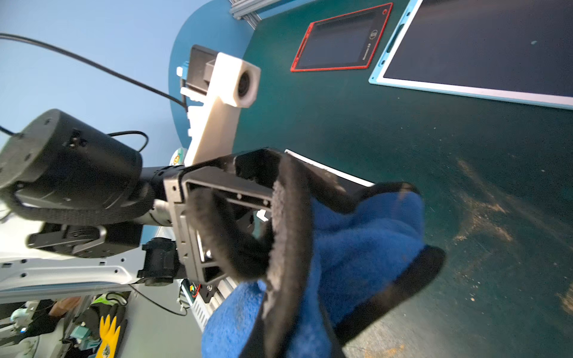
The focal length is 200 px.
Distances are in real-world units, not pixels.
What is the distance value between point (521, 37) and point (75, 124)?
0.503m

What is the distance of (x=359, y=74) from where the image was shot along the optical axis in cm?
41.7

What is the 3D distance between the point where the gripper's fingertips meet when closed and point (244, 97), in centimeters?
12.0

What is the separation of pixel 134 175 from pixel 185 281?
19.14 inches

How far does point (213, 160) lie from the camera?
17.3 centimetres

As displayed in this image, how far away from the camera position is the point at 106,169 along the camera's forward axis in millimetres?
154

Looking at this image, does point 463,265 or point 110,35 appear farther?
point 110,35

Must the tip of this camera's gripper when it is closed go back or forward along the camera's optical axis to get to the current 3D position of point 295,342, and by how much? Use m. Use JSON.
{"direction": "back", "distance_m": 0.037}

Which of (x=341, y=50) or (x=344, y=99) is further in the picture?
(x=341, y=50)

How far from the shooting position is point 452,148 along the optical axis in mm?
283

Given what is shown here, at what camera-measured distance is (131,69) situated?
22.68 inches

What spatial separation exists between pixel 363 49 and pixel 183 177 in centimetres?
44.6

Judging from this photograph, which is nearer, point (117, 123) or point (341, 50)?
point (341, 50)

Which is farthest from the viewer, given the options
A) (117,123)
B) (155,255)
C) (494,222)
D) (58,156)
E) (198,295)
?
(117,123)

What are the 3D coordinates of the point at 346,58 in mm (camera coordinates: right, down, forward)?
(133, -230, 452)

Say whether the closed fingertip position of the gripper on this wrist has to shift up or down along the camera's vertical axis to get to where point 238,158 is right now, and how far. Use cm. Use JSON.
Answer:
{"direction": "up", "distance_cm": 5.8}

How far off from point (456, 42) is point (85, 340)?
1.258 meters

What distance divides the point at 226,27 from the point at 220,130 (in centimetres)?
72.1

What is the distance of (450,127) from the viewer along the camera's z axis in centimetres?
29.2

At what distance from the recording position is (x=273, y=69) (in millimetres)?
615

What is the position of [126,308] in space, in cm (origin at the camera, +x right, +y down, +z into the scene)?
(-55.3, 45.3, 69.5)

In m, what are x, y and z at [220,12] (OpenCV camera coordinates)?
(-0.230, -0.500, 0.694)

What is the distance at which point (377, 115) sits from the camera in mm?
366

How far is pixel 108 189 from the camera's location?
0.160 m

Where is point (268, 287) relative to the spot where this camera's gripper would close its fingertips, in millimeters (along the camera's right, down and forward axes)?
(-7, -12, -25)

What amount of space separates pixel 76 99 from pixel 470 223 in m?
0.855

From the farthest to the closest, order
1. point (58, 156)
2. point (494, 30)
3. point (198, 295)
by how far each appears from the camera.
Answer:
point (198, 295)
point (494, 30)
point (58, 156)
